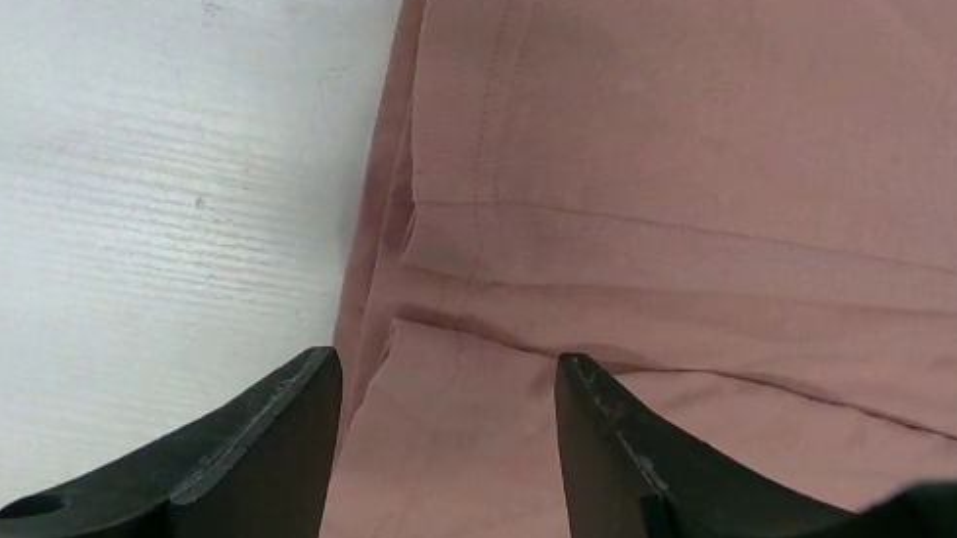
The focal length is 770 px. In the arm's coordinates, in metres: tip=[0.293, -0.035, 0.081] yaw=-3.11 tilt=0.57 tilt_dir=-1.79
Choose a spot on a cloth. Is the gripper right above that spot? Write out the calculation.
Cloth: at (764, 151)
Spot straight below the gripper: (422, 275)
Error right in the image ≈ 0.094 m
Error up in the image ≈ 0.030 m
Image right, in the arm's axes = (cos(yaw), sin(yaw)) = (cos(-3.11), sin(-3.11)) = (-1.000, -0.032)
Image up, in the arm's axes = (-sin(yaw), cos(yaw)) = (0.032, -1.000)
Move = error right × image right + error up × image up = 0.094 × (-1.000, -0.032) + 0.030 × (0.032, -1.000) = (-0.093, -0.033) m
New position = tip + move = (0.293, -0.035) + (-0.093, -0.033) = (0.200, -0.068) m
Distance to move = √((-0.093)² + (-0.033)²) = 0.099 m
Lined up (within 0.02 m)? 0.099 ≥ 0.02, so no
